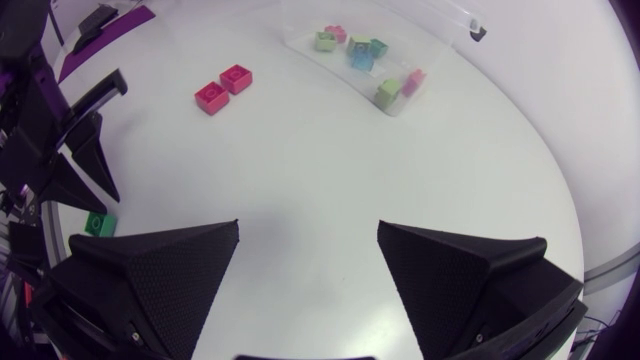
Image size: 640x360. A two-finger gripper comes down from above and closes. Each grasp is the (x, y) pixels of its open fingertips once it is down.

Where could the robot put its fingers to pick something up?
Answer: [[192, 100], [217, 119]]

